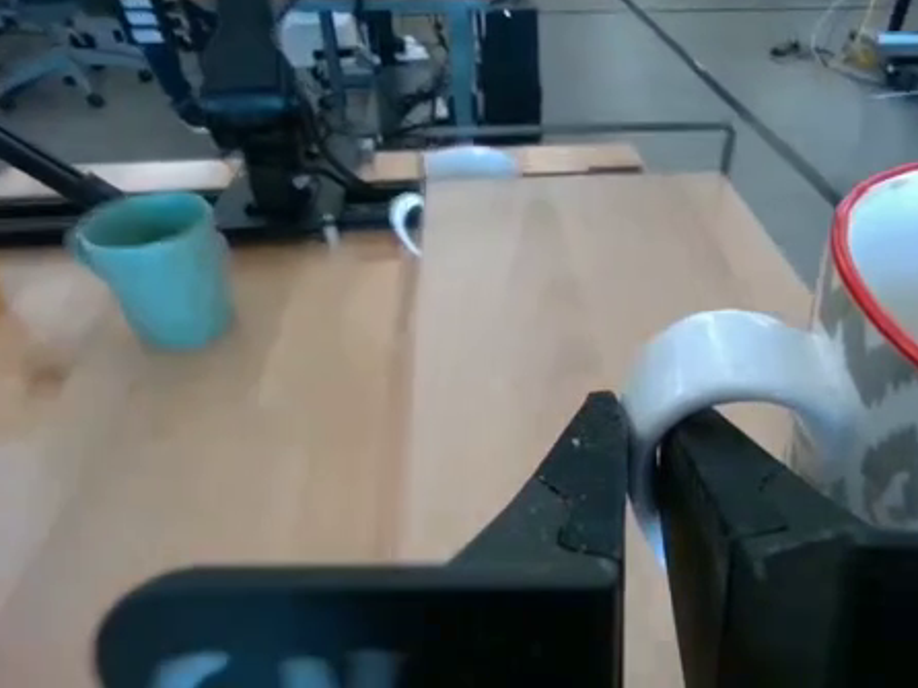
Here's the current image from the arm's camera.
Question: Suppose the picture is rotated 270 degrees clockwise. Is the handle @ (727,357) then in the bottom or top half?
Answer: top

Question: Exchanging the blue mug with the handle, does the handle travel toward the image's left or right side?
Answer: left

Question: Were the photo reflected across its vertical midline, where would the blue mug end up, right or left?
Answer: right

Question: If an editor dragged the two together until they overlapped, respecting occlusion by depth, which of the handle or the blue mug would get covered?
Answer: the blue mug

